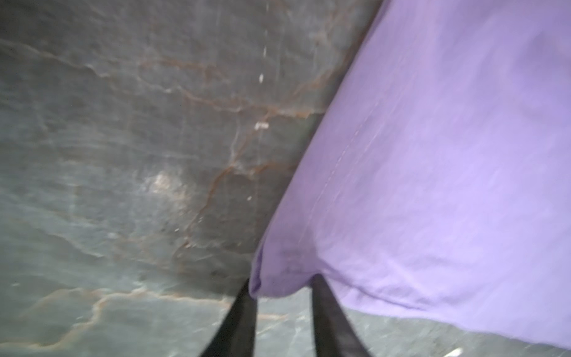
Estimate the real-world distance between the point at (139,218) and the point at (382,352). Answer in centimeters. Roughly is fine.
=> 15 centimeters.
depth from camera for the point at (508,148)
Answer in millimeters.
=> 89 millimeters.
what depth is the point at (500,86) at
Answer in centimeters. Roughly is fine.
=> 8 centimeters.
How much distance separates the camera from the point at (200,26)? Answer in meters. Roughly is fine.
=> 0.06 meters.
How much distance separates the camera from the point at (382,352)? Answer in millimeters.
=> 129 millimeters.
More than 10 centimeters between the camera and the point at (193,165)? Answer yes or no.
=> No.
